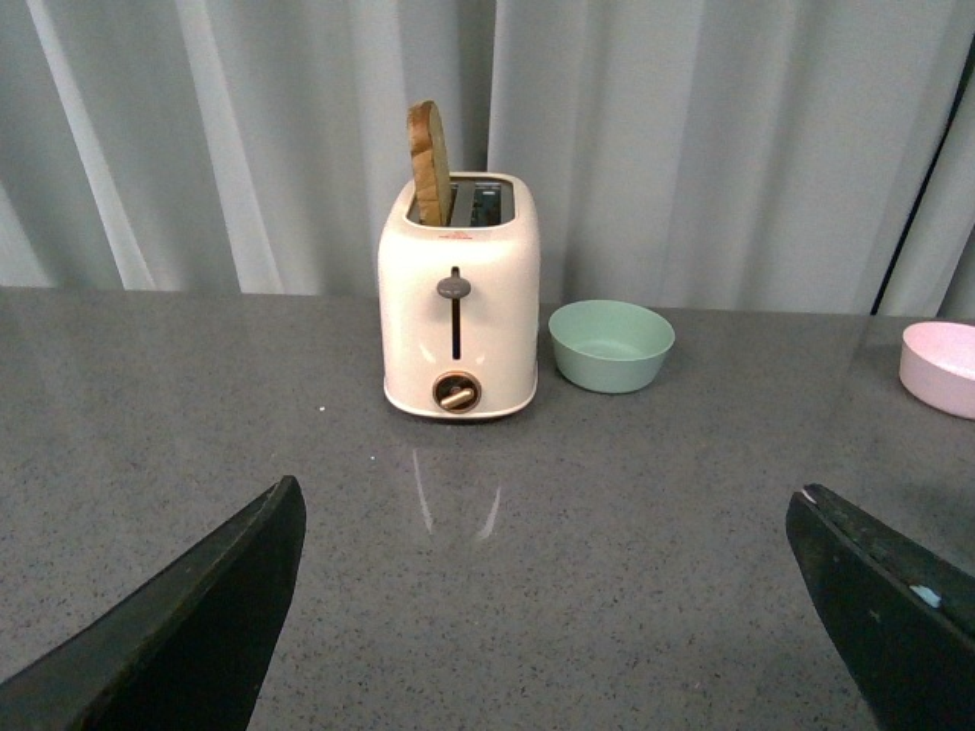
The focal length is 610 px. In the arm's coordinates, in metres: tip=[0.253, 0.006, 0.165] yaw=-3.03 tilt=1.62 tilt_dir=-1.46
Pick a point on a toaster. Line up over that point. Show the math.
Toaster: at (457, 297)
Spot straight below the gripper: below the picture
Offset right in the picture ~ -0.027 m
Offset up in the picture ~ 0.330 m
Picture right, in the arm's axes = (cos(yaw), sin(yaw)) = (cos(-3.03), sin(-3.03)) = (-0.994, -0.111)
Picture up, in the arm's axes = (-sin(yaw), cos(yaw)) = (0.111, -0.994)
Move = offset right * picture right + offset up * picture up = -0.027 * (-0.994, -0.111) + 0.330 * (0.111, -0.994) = (0.063, -0.325) m
Target = tip + move = (0.253, 0.006) + (0.063, -0.325) = (0.316, -0.319) m
Length of the move = sqrt(0.063**2 + (-0.325)**2) = 0.331 m
Lined up before the move (within 0.02 m)? 0.331 >= 0.02, so no
